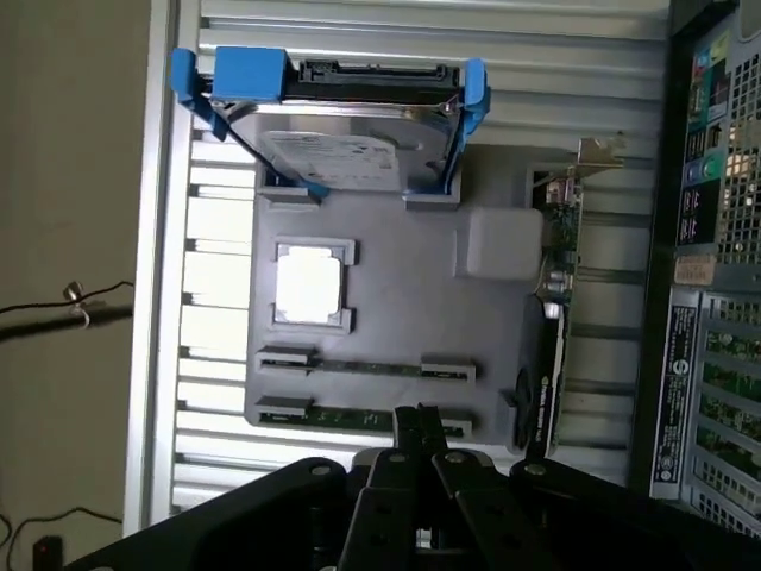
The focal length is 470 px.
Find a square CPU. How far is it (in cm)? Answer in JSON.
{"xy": [310, 286], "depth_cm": 31.3}
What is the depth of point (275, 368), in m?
0.307
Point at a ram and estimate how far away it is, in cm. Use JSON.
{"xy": [357, 418], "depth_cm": 31.8}
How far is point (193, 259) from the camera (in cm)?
34.0
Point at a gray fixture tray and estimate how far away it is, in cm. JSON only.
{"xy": [404, 322], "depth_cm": 32.3}
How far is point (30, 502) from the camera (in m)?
1.273
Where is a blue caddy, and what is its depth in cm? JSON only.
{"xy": [243, 73], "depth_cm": 17.1}
